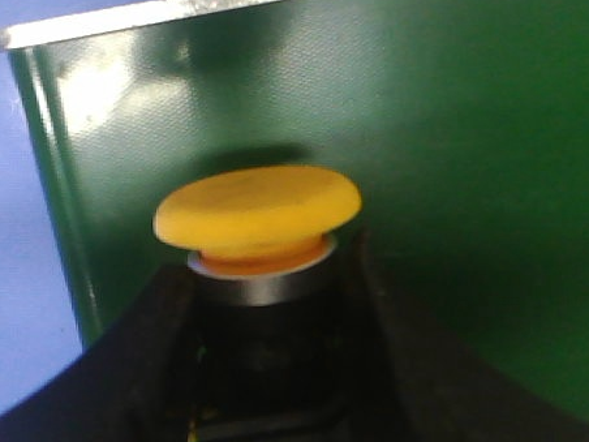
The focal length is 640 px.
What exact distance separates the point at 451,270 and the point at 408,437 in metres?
0.083

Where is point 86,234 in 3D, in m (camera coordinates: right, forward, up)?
(-0.049, 0.150, -0.003)

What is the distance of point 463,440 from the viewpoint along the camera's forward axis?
0.063 m

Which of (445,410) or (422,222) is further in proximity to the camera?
(422,222)

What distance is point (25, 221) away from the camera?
22.0 centimetres

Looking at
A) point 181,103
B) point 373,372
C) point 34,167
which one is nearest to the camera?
point 373,372

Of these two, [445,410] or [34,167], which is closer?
[445,410]

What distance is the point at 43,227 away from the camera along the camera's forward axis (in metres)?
0.221

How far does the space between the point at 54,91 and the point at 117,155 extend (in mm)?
20

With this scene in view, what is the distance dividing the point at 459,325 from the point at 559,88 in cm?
6.1

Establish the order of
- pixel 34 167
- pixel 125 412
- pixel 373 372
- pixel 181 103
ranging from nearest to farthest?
pixel 125 412
pixel 373 372
pixel 181 103
pixel 34 167

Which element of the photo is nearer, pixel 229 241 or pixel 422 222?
pixel 229 241

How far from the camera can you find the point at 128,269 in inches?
6.01

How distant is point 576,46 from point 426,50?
0.034 metres

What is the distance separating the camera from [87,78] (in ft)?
0.464

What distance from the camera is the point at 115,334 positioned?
0.291 ft

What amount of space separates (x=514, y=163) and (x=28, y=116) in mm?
113

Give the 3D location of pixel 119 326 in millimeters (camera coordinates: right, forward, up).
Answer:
(-25, 91, -15)

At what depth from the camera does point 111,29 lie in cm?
14.0

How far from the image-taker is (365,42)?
5.64 inches

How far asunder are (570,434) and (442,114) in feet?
0.312

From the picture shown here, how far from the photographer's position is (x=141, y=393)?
0.246 feet

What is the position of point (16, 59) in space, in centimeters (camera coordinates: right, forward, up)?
(-6.3, 14.1, 3.6)
